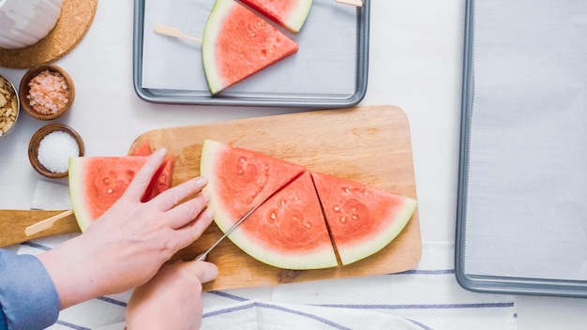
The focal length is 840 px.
1. What's the depth to the wooden cutting board at <315, 150>, in meters? Digits only.
0.91
2. Between the wooden popsicle stick at <173, 33> and the wooden cutting board at <315, 150>, what's the distance, in meters? Digits only.
0.20
3. I'd like the distance from the camera to the wooden popsicle stick at <173, 33>. Measure in meters. Digits only.
0.90
4. Find the real distance, not the image one, between the spot at <87, 204> and the small wooden bowl at <27, 89>. Measure in meters. Digits only.
0.14
5. How far are the spot at <524, 26> and the spot at <236, 282> from each other, in meters? Digits only.
0.41
6. Estimate the distance between the camera and the spot at <87, 204>. Measure in meters. Digits only.
0.89
7. How far does the small wooden bowl at <27, 89> lie from the point of view of this shot, in meters? Digits only.
0.89
